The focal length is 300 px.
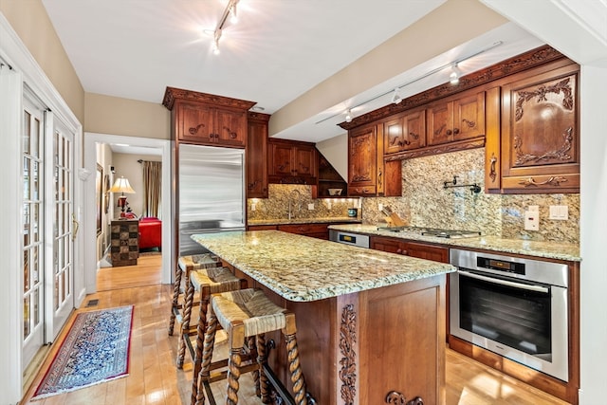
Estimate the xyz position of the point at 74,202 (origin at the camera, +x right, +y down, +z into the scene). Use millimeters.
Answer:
(-2566, 0, 3369)

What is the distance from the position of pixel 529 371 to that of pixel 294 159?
399 cm

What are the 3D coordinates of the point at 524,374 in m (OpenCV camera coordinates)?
(1.50, 1.16, 2.03)

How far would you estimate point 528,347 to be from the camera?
2.03 meters

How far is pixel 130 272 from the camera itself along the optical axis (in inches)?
202

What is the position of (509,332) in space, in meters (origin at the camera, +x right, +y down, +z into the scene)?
(1.45, 0.92, 2.12)

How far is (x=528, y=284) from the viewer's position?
200 centimetres

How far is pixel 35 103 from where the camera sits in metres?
2.25

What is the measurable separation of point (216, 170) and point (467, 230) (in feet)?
10.3

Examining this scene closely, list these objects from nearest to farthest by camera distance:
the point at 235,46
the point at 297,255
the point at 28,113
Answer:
the point at 297,255, the point at 28,113, the point at 235,46

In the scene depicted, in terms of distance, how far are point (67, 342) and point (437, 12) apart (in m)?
3.98

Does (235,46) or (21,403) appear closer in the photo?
(21,403)

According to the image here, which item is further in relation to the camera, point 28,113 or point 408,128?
point 408,128

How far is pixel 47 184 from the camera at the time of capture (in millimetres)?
2516

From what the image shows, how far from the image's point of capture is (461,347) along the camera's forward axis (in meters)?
2.42

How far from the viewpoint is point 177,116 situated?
12.8 feet

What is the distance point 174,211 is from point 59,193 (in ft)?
4.52

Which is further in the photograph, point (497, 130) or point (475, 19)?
point (497, 130)

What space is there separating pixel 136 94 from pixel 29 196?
2285 mm

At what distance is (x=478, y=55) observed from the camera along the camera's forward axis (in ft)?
7.23

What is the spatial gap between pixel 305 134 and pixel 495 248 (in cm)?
319

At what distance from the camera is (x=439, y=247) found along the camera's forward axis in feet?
8.43

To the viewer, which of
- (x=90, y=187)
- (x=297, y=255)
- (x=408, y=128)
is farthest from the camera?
(x=90, y=187)
